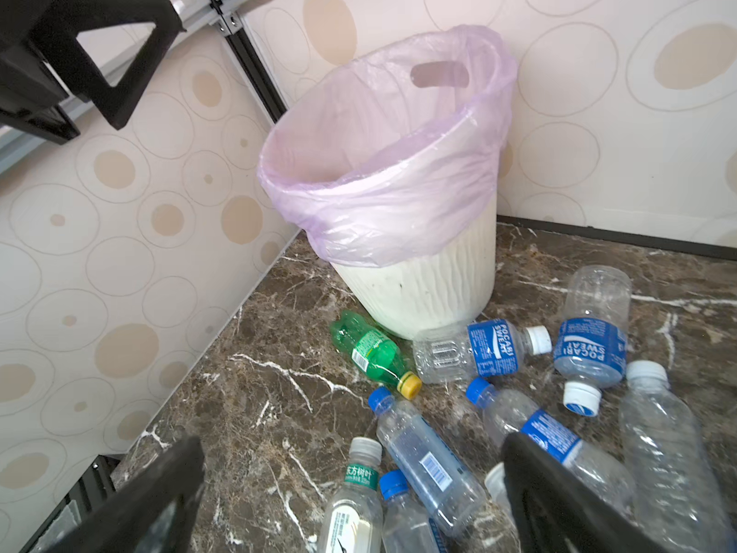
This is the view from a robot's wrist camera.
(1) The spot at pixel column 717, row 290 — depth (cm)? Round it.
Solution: 39 centimeters
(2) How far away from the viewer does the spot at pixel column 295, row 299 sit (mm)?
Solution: 630 millimeters
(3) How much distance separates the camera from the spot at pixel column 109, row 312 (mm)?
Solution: 539 millimeters
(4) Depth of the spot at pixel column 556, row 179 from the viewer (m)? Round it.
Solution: 0.49 meters
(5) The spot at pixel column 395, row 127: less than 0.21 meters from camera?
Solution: no
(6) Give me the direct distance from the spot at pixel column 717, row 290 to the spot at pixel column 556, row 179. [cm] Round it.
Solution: 23 centimeters
